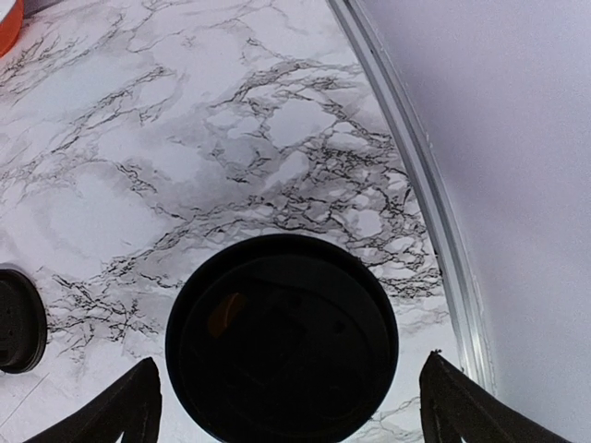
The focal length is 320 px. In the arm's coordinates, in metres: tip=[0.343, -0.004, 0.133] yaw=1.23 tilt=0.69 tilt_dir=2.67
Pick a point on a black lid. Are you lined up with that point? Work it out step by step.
Black lid: pixel (282, 337)
Going straight down, the gripper lands at: (289, 377)
Error right in the image ~ -0.002 m
Error up in the image ~ 0.014 m
Image right, in the arm's axes = (cos(yaw), sin(yaw)) = (cos(1.23), sin(1.23)) = (0.334, 0.942)
Image up, in the arm's axes = (-sin(yaw), cos(yaw)) = (-0.942, 0.334)
Move = error right * image right + error up * image up = -0.002 * (0.334, 0.942) + 0.014 * (-0.942, 0.334) = (-0.014, 0.003) m
Goal = tip + move = (0.343, -0.004) + (-0.014, 0.003) = (0.329, -0.001) m
Distance to move = sqrt((-0.014)**2 + 0.003**2) = 0.014 m
Lined up (within 0.02 m)? 0.014 < 0.02, so yes
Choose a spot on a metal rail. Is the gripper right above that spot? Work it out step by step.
Metal rail: pixel (420, 176)
Going straight down, the gripper lands at: (289, 377)
Error right in the image ~ 0.135 m
Error up in the image ~ 0.126 m
Image right, in the arm's axes = (cos(yaw), sin(yaw)) = (cos(1.23), sin(1.23)) = (0.334, 0.942)
Image up, in the arm's axes = (-sin(yaw), cos(yaw)) = (-0.942, 0.334)
Move = error right * image right + error up * image up = 0.135 * (0.334, 0.942) + 0.126 * (-0.942, 0.334) = (-0.074, 0.169) m
Goal = tip + move = (0.343, -0.004) + (-0.074, 0.169) = (0.269, 0.165) m
Distance to move = sqrt((-0.074)**2 + 0.169**2) = 0.184 m
Lined up (within 0.02 m)? 0.184 >= 0.02, so no
